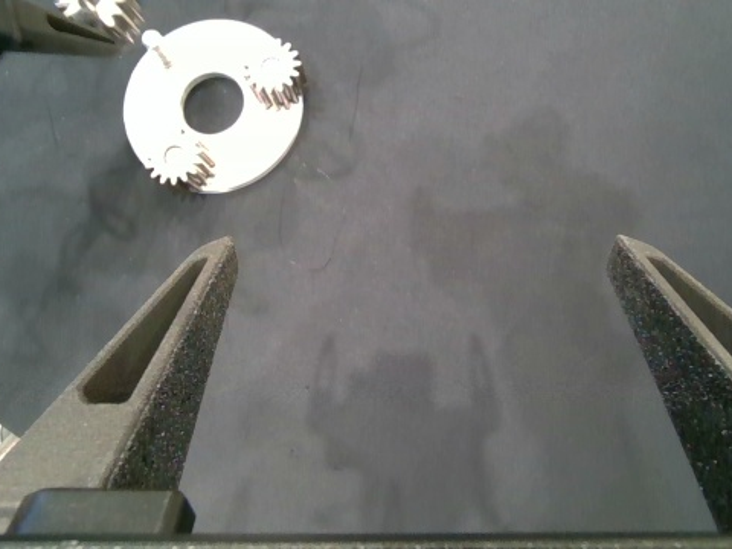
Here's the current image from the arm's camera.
**Give me the depth of the disc located at (249, 145).**
Roughly 37.2 cm from the viewpoint.

**Does the gap between the lens and pixel (316, 378) exceed 80 cm? Return a boolean.**
false

**Give the depth of pixel (209, 171) relative to the camera.**
Approximately 36.9 cm.

**Compute the depth of the bare carrier pin located at (165, 49) in camera coordinates.**
The bare carrier pin located at (165, 49) sits about 37.1 cm away.

**How far does the camera sit from pixel (385, 121)?**
About 37.5 cm from the camera.

**Distance from camera to pixel (426, 278): does it exceed 20 cm? Return a boolean.**
true

**Any idea how far the disc located at (249, 145) is from the bare carrier pin located at (165, 49)?**
About 9.5 cm apart.

